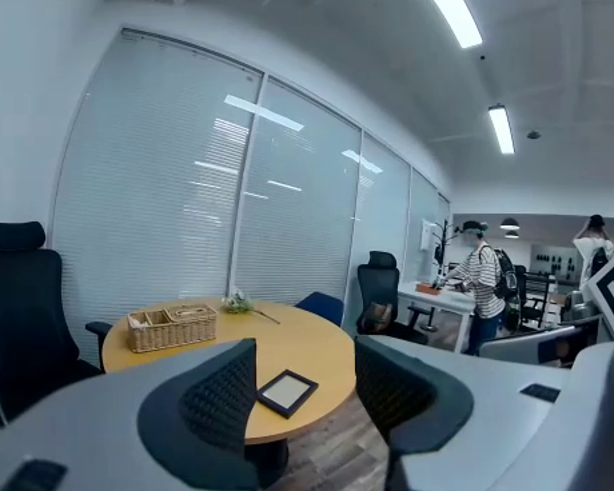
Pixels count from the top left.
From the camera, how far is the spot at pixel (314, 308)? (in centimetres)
128.1
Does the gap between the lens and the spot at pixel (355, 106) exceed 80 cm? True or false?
True
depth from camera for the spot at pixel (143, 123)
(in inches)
31.4
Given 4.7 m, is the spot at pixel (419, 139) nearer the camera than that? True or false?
True
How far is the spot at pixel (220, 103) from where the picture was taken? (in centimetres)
104.6
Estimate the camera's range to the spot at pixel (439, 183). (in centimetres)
326.5
